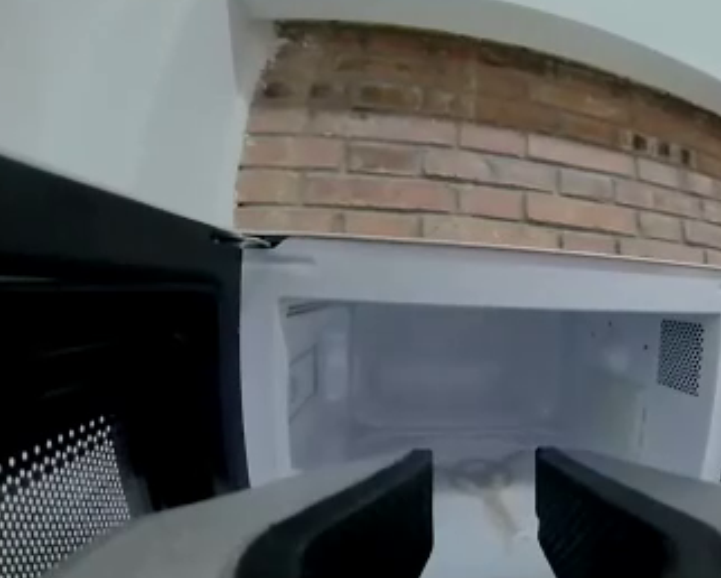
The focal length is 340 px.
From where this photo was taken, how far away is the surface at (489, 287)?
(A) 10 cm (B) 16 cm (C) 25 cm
(B) 16 cm
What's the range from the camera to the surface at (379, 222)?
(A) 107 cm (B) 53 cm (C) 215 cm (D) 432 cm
(B) 53 cm
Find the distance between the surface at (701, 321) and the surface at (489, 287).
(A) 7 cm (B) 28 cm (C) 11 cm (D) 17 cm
(D) 17 cm
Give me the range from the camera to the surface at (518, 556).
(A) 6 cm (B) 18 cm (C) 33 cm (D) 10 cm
(B) 18 cm
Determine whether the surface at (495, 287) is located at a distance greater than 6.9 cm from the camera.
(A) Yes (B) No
(A) Yes
